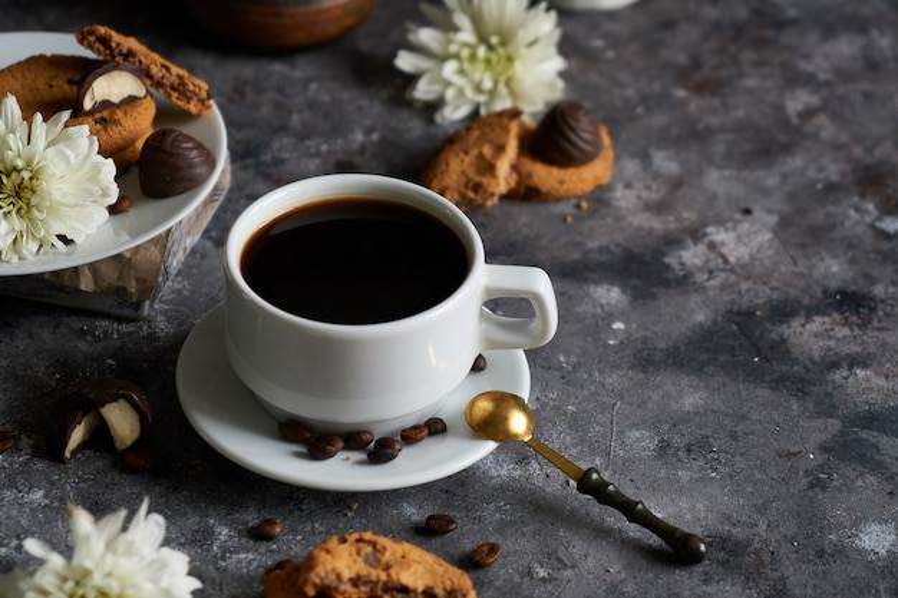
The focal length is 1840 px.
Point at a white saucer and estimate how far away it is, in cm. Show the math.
Pixel: (293, 461)
Endpoints: (181, 406), (494, 443)
Apparent span = √((494 - 181)² + (443 - 406)²) = 315 px
Real span ≈ 12.4 cm
Distance from the camera = focal length × real span / apparent span = 1840 × 12.4 / 315 = 72.4 cm
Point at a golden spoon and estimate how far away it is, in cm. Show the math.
Pixel: (588, 482)
Endpoints: (471, 399), (703, 559)
Apparent span = √((703 - 471)² + (559 - 399)²) = 282 px
Real span ≈ 11.2 cm
Distance from the camera = focal length × real span / apparent span = 1840 × 11.2 / 282 = 73.1 cm
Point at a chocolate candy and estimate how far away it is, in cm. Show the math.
Pixel: (172, 164)
Endpoints: (139, 175), (210, 151)
Apparent span = √((210 - 139)² + (175 - 151)²) = 75 px
Real span ≈ 3.2 cm
Distance from the camera = focal length × real span / apparent span = 1840 × 3.2 / 75 = 78.5 cm
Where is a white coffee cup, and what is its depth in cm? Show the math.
Pixel: (385, 349)
Endpoints: (227, 334), (557, 311)
Apparent span = √((557 - 227)² + (334 - 311)²) = 331 px
Real span ≈ 12.8 cm
Distance from the camera = focal length × real span / apparent span = 1840 × 12.8 / 331 = 71.2 cm
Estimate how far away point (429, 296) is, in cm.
71.6
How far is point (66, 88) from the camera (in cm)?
81.7
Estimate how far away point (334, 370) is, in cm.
69.8
